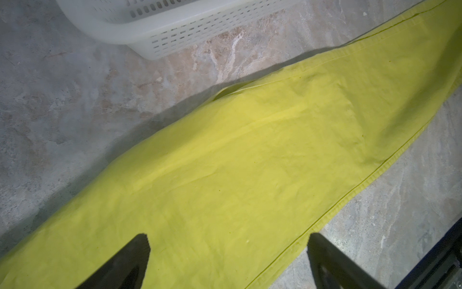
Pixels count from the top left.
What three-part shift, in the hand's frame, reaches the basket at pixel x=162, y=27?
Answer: 5.5 cm to the left, 11.0 cm up, 10.0 cm forward
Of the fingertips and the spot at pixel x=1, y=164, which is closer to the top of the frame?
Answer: the spot at pixel x=1, y=164
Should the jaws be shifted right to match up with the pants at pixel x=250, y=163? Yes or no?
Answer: yes
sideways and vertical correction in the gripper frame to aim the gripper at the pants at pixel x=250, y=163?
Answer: 3.3 cm to the right, 4.4 cm down
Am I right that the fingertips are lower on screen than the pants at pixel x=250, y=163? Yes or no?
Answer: yes
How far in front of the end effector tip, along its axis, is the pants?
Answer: 14.6 cm
